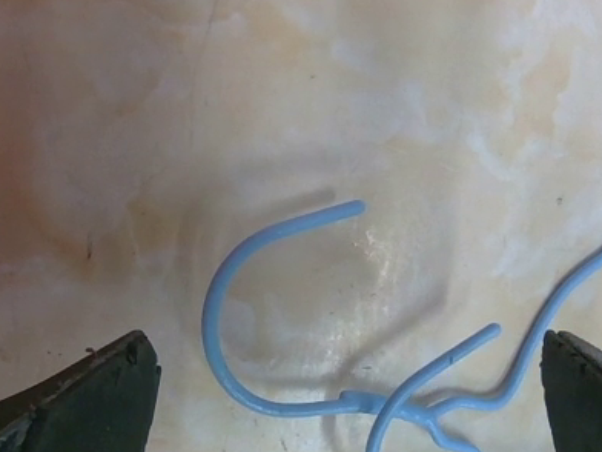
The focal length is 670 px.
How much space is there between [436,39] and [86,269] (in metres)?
0.11

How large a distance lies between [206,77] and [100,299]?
0.06m

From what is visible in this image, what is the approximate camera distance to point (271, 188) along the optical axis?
17.4 centimetres

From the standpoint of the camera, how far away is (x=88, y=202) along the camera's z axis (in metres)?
0.16

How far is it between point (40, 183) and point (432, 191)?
102 millimetres

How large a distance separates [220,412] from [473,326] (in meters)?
0.08

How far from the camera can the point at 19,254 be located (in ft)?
0.52

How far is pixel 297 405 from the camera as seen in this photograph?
18.1 cm

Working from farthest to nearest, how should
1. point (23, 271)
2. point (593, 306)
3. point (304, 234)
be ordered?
point (593, 306), point (304, 234), point (23, 271)

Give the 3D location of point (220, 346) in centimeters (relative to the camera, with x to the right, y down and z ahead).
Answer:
(-2.1, 3.2, 17.4)

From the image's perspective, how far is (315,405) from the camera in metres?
0.18

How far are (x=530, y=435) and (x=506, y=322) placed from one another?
4.2 centimetres

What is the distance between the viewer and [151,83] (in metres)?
0.16

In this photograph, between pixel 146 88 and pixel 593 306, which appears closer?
pixel 146 88

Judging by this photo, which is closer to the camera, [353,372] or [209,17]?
[209,17]

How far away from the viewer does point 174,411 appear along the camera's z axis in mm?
174

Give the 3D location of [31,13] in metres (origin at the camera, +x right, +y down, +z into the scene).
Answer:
(-0.059, -0.047, 0.153)

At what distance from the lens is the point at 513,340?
204 mm

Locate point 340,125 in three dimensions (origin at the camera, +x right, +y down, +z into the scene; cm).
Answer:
(1.1, -2.6, 17.8)

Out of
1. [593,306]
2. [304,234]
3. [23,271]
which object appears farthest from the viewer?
[593,306]

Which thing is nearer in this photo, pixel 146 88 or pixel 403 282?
pixel 146 88

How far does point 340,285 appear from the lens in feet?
0.60

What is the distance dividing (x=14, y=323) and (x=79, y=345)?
0.050 ft
